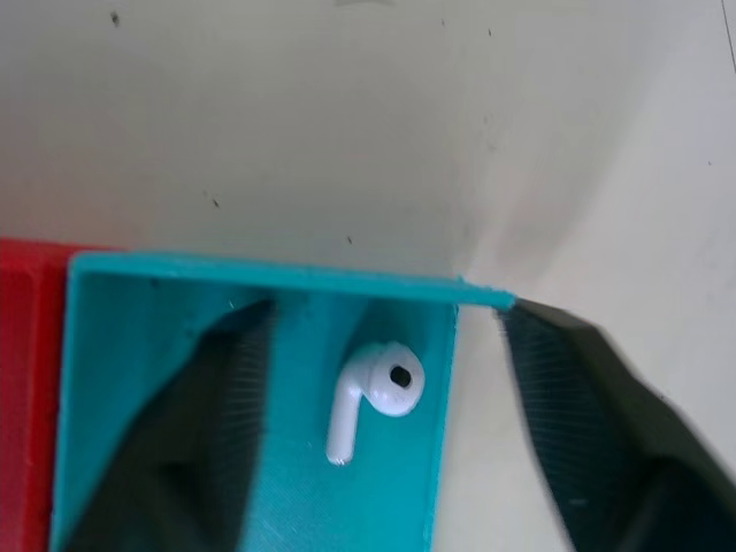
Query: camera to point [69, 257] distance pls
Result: 8.1 cm
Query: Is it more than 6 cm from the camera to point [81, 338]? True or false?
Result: True
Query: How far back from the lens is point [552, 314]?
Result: 8.5 cm
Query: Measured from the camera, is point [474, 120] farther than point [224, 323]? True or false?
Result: True
